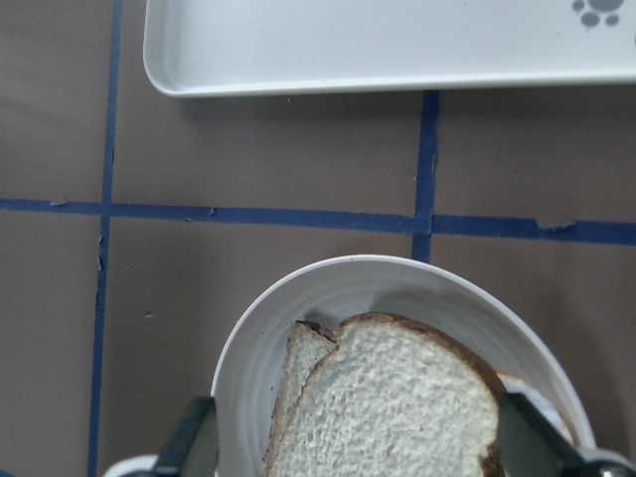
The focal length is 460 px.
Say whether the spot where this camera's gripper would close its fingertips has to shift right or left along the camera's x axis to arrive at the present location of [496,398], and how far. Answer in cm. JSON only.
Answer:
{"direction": "right", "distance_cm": 5.8}

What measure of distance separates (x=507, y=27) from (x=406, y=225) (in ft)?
0.356

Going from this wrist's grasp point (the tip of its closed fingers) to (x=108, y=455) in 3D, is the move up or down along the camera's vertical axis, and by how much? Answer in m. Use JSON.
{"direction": "down", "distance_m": 0.105}

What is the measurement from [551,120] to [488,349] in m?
0.112

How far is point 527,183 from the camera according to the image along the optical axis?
22.2 cm

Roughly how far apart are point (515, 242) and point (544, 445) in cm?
12.7

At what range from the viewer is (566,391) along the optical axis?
0.615ft

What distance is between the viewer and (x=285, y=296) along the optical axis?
0.255m

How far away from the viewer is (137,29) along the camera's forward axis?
0.338 meters

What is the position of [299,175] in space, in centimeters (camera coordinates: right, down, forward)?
(-1.2, -3.8, 27.7)

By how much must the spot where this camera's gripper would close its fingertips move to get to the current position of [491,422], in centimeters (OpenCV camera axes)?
(5.6, 1.5, 2.2)

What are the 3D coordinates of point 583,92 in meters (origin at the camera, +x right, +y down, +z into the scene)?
(0.121, -0.067, 0.212)

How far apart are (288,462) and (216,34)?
10.44 inches

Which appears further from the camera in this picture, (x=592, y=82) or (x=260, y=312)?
(x=260, y=312)

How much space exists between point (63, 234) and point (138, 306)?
0.099 meters

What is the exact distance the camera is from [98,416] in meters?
0.351

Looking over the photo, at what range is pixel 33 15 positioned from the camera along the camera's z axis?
39.2 cm

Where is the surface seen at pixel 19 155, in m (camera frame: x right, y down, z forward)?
(-0.260, -0.072, 0.397)

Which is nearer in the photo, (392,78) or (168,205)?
(392,78)

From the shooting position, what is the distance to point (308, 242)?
274 millimetres

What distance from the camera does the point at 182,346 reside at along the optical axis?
0.316 meters

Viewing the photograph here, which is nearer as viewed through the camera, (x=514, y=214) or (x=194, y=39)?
(x=514, y=214)

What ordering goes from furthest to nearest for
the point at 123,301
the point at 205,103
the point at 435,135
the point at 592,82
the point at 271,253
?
the point at 123,301 > the point at 205,103 > the point at 271,253 > the point at 435,135 > the point at 592,82

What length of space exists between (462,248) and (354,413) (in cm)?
9.8

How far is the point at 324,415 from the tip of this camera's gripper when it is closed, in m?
0.084

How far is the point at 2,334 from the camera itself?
40.5 centimetres

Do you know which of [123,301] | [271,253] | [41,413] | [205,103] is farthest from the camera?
[41,413]
